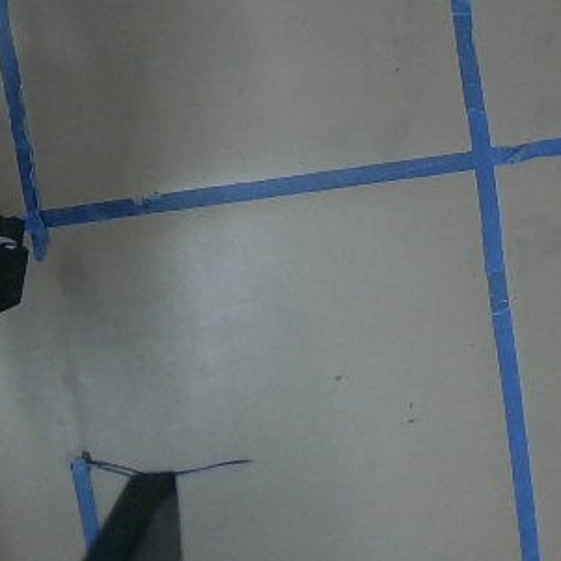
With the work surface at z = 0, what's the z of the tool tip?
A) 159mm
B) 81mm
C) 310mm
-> C
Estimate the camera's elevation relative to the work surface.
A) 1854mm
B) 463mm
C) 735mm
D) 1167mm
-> B
